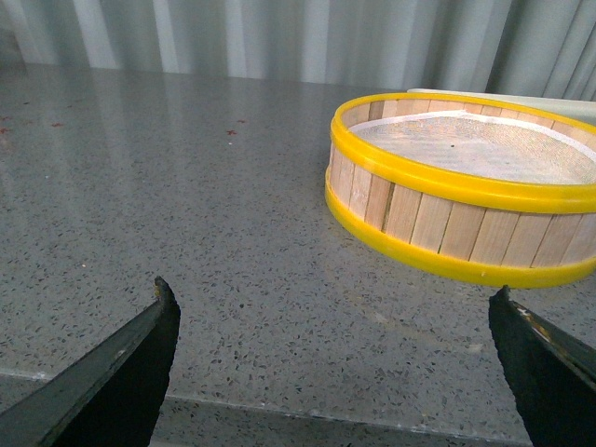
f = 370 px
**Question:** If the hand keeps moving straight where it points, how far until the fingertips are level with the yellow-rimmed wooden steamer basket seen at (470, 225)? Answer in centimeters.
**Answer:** 10.6

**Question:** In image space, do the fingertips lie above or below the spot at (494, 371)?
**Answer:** above

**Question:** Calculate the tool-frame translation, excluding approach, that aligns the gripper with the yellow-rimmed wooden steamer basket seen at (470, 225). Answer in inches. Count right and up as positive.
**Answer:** (3.5, -1.4)

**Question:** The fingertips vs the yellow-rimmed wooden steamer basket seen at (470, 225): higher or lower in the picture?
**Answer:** lower

